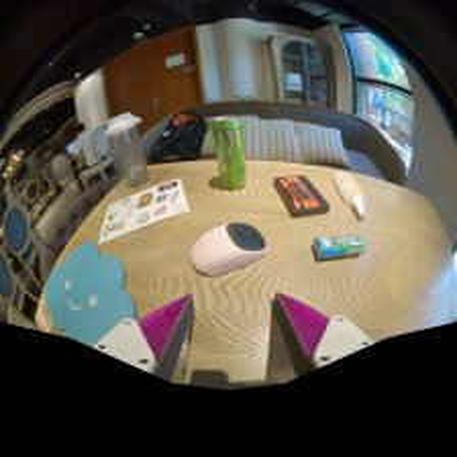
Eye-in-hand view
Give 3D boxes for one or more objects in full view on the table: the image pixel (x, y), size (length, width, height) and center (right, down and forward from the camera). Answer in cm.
1. green gum pack: [325, 247]; [9.3, 2.7, 2.2]; [16.3, 3.1, 22.4] cm
2. pink computer mouse: [233, 245]; [10.2, 5.1, 3.6]; [0.0, 2.8, 24.0] cm

